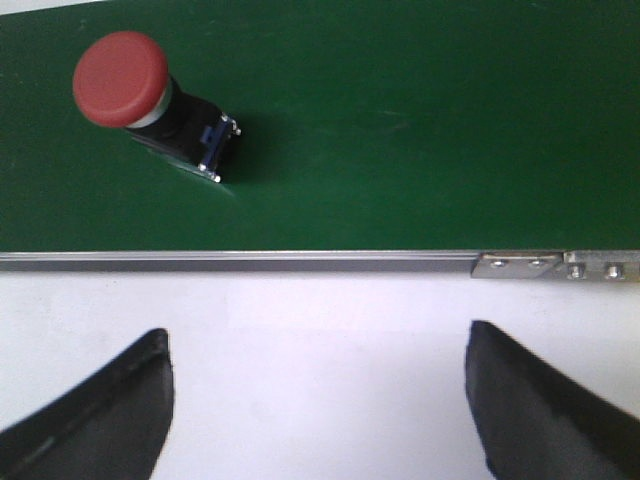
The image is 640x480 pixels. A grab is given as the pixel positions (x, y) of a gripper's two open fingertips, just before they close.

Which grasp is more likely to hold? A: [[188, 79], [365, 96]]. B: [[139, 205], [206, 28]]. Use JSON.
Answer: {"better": "B", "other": "finger_hits_object"}

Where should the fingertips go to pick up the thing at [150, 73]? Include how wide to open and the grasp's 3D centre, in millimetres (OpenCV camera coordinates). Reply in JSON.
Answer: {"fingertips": [[110, 165], [204, 56]], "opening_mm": 59, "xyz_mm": [-65, -48, 204]}

